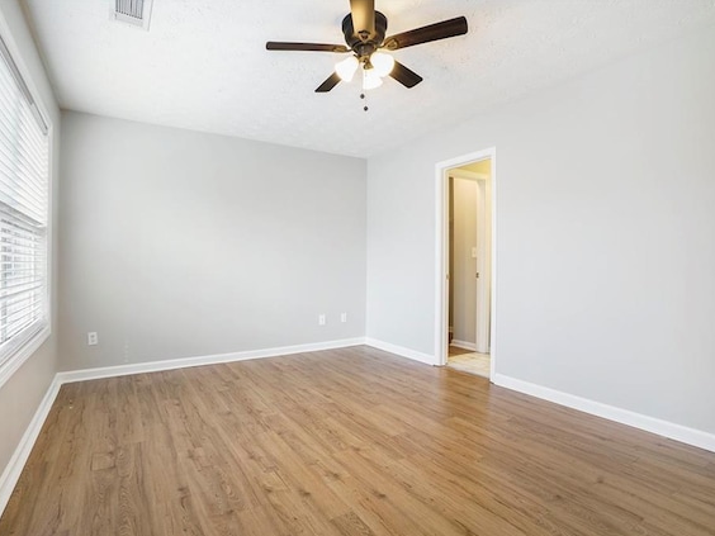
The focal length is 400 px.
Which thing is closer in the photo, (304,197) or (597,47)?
(597,47)

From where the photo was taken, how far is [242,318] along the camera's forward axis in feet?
14.5

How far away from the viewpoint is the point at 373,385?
3531 millimetres

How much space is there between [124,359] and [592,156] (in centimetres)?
439

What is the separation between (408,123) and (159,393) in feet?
11.0

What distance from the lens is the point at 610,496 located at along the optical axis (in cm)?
188

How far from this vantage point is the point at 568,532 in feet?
5.32

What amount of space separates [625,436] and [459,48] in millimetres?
2675

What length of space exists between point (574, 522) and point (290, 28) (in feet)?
9.50

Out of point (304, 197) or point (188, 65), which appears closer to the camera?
point (188, 65)

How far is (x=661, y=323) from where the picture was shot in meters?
2.53

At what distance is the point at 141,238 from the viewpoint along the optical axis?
388cm

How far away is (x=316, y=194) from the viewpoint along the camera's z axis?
16.1ft

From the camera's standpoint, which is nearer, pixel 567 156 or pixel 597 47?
pixel 597 47

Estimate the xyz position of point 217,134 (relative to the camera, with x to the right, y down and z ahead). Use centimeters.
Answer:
(-150, -143, 422)

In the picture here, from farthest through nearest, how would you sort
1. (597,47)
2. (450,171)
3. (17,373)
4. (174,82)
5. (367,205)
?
(367,205) → (450,171) → (174,82) → (597,47) → (17,373)

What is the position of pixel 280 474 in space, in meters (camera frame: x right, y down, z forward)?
(-0.40, 1.07, 2.05)

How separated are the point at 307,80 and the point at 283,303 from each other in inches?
100

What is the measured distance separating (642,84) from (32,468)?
427cm

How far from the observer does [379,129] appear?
410cm

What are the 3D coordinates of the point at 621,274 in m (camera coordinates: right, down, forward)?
(1.80, 0.04, 2.72)

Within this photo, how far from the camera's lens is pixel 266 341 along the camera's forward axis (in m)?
4.56

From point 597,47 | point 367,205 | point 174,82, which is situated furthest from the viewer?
point 367,205
